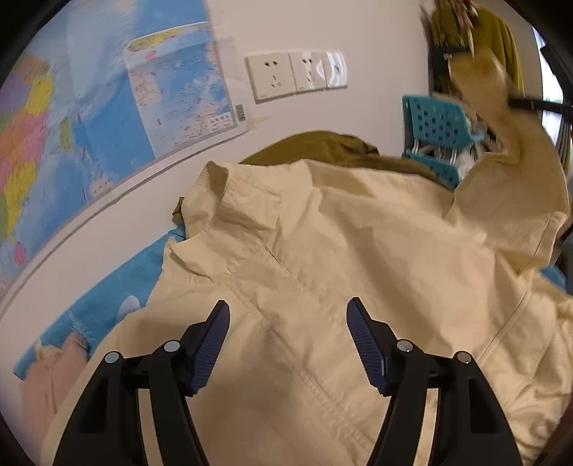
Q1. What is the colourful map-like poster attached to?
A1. The white wall.

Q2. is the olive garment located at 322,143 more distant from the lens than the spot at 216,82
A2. yep

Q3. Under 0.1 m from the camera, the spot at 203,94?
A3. nope

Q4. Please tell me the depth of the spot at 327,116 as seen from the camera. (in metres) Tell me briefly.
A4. That's 0.379 m.

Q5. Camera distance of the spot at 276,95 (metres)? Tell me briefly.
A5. The camera is 0.288 m from the spot at 276,95.

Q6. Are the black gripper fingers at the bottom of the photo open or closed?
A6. They are open.

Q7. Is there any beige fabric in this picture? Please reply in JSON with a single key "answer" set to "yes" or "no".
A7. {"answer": "yes"}

